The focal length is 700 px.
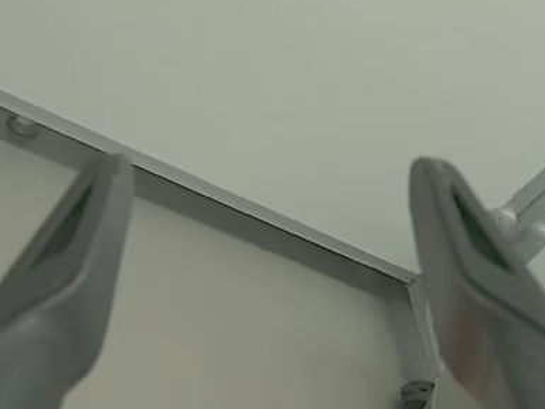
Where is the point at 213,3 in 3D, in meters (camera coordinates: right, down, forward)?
(-0.058, -0.204, 0.678)

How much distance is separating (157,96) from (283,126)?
0.485ft

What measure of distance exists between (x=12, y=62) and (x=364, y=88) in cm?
38.1

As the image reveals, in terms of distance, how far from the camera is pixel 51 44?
2.273 ft

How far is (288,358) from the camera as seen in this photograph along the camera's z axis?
83.5 centimetres

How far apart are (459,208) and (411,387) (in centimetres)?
83.3

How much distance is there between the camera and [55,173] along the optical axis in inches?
31.83

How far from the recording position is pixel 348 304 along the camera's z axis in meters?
0.97

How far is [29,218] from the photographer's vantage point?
0.74m

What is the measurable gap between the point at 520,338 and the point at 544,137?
0.81m

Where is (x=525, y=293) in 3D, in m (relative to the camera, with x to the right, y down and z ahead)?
(0.029, 0.010, 0.079)

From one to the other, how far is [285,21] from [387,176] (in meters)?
0.25

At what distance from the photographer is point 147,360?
71.6cm

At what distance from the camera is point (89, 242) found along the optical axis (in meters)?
0.09

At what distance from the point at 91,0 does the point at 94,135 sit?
167 millimetres

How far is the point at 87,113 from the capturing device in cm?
75.5

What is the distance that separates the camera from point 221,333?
31.51 inches

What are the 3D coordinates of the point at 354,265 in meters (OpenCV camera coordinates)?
(0.124, 0.088, 1.042)
